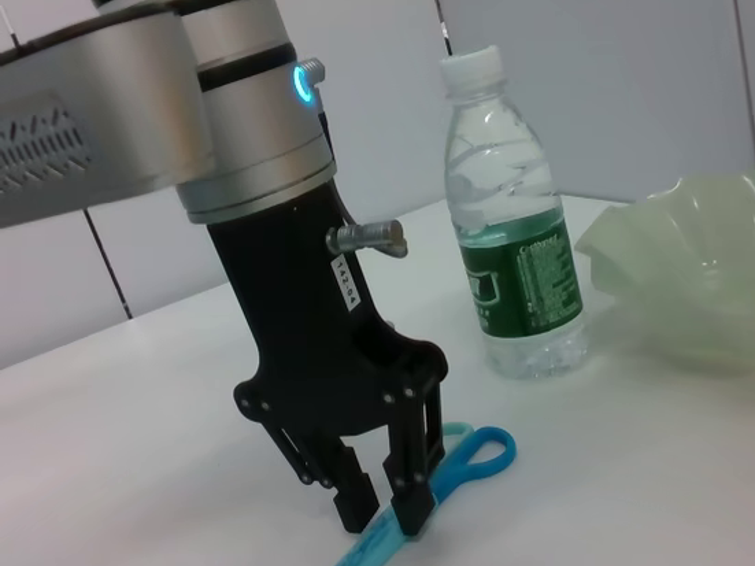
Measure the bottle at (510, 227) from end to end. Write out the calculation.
True size ≈ 17.4 cm
Edge pixels: (465, 54), (549, 374)
Size in pixels = √((549 − 465)² + (374 − 54)²) = 331 px
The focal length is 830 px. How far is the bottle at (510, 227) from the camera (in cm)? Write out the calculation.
Depth = focal length × true size / size in pixels = 830 × 17.4 / 331 = 43.6 cm
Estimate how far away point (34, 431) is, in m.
0.58
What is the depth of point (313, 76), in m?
0.27
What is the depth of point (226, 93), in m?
0.25
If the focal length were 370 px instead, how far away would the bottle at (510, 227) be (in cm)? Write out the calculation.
Depth = focal length × true size / size in pixels = 370 × 17.4 / 331 = 19.5 cm
